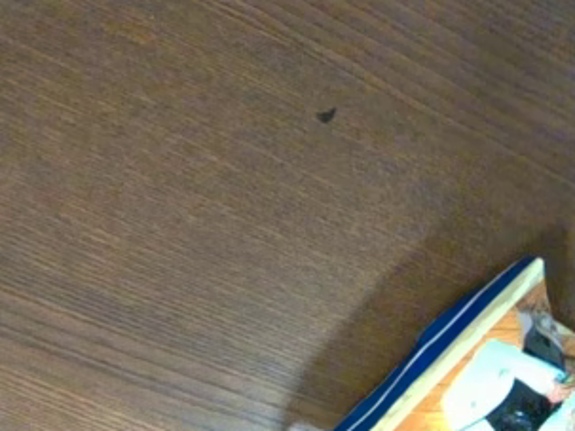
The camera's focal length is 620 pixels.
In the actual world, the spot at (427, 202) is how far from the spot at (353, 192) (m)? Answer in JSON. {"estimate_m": 0.034}
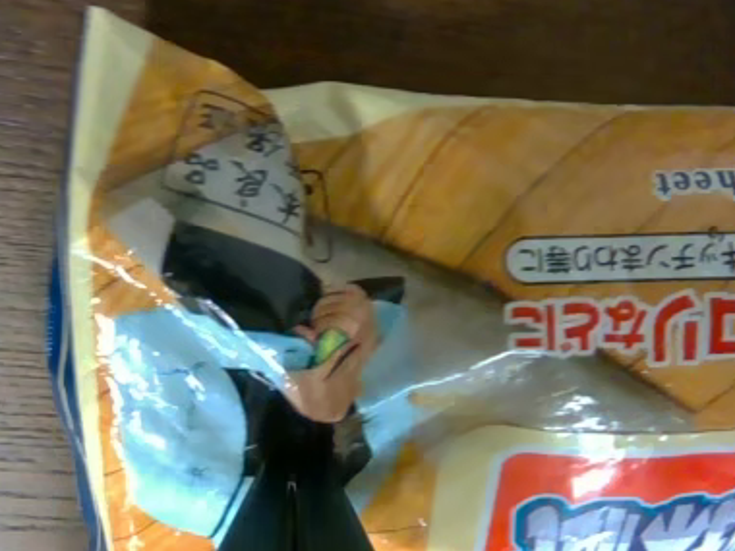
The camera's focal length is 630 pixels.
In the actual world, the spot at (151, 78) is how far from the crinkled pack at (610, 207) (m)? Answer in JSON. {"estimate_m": 0.060}
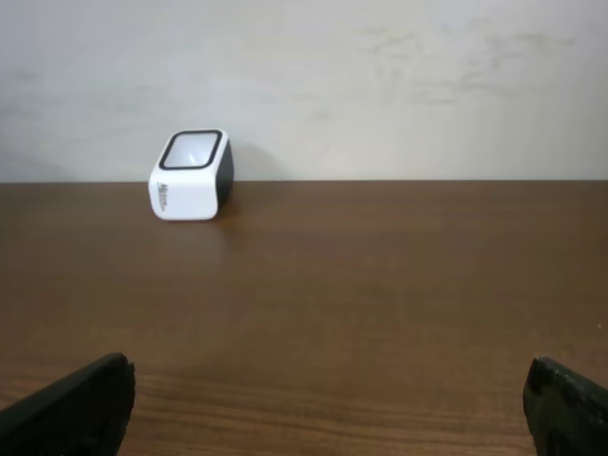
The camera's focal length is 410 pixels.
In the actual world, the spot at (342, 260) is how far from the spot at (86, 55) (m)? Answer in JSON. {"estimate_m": 0.490}
